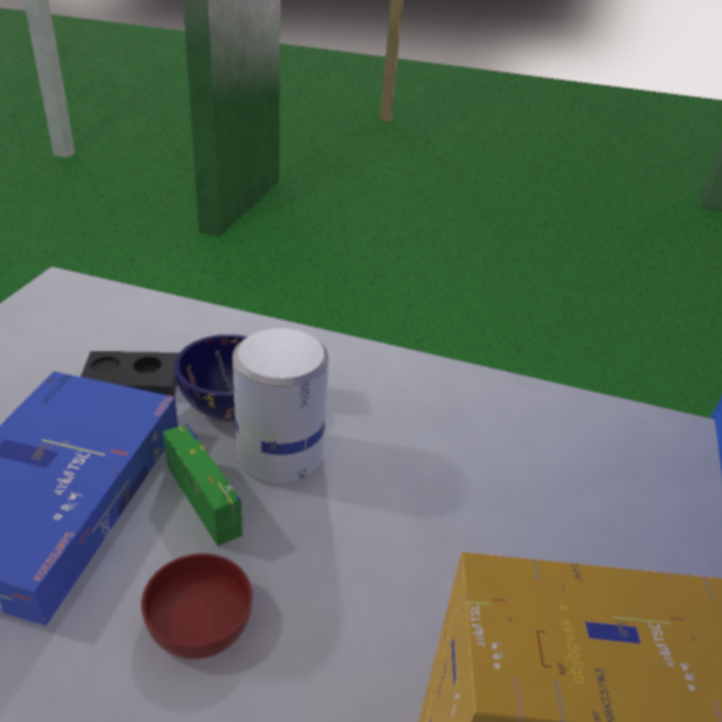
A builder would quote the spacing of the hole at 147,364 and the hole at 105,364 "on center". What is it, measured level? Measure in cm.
4.0

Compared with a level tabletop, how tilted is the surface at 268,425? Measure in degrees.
90

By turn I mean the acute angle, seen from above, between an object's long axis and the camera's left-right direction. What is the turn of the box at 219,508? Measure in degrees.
56

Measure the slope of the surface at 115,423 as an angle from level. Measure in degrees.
0

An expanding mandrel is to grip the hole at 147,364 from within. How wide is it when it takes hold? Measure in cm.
2.7

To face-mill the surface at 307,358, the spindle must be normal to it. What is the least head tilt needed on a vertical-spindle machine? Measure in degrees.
0

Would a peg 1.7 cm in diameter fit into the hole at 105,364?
Yep

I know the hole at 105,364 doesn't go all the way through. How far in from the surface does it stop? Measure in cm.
0.4

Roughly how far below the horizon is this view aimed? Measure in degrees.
36

